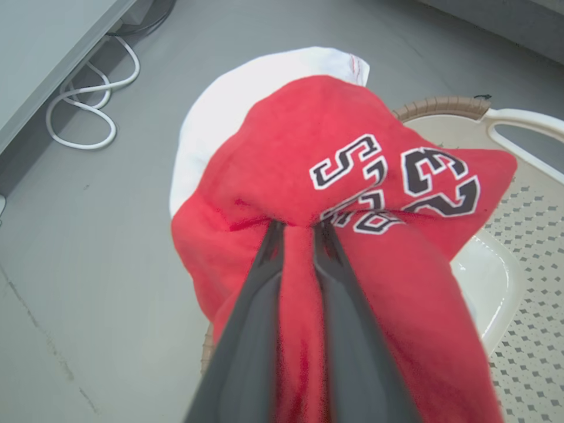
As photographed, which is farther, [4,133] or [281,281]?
[4,133]

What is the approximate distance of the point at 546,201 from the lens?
0.679 feet

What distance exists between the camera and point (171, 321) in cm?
38.0

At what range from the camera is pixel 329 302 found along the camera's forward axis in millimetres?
66

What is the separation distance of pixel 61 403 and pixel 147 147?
0.366 meters

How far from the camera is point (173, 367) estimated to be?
36.6cm

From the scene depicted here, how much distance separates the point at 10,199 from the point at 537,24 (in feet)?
2.550

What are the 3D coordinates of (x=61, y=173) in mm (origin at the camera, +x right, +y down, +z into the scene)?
(-354, -62, 484)

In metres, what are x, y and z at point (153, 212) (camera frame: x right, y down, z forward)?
(-0.181, 0.001, 0.425)

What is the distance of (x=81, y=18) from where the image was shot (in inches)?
16.58

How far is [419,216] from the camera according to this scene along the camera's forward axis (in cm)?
9.7

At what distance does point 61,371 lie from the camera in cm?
40.1

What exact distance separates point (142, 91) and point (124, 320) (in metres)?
0.354

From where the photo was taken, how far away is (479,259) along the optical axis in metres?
0.298

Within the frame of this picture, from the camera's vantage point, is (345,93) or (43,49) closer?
(345,93)

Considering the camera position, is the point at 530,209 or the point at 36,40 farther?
the point at 36,40

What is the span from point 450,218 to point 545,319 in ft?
0.788
